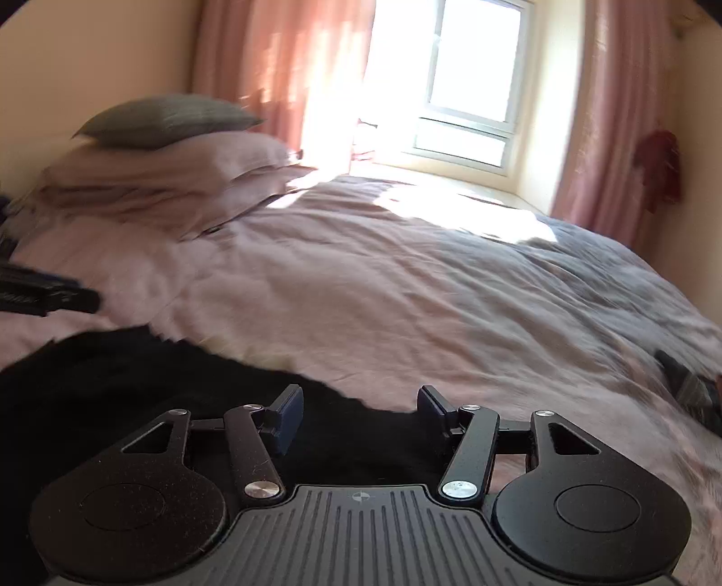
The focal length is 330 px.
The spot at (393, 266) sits 50.4 centimeters from the camera.
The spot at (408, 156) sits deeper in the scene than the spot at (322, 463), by 184.2 centimeters.
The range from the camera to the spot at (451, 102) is 190.4 centimeters.
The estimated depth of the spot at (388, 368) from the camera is 30.6 centimeters.
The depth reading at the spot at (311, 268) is 45.6 centimeters.
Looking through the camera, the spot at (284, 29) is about 119.2 centimeters away.
